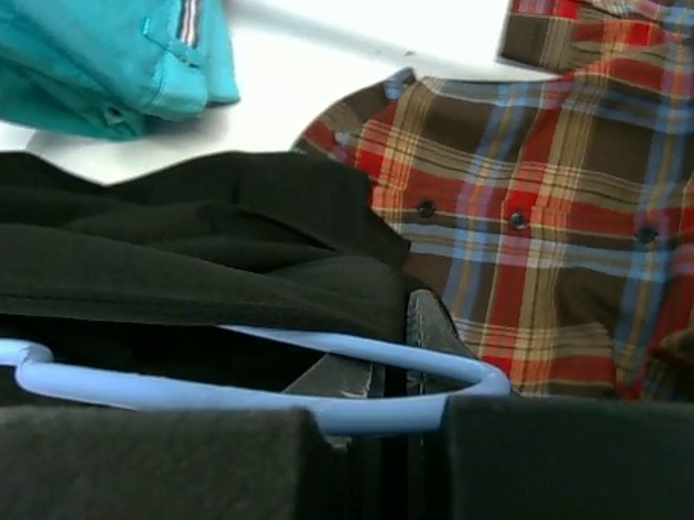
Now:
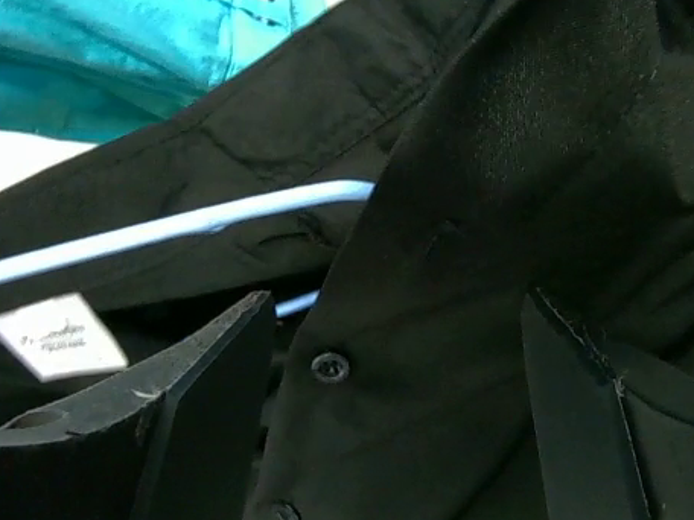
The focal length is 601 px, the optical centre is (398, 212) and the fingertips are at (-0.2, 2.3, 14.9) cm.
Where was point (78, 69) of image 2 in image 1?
[36, 73]
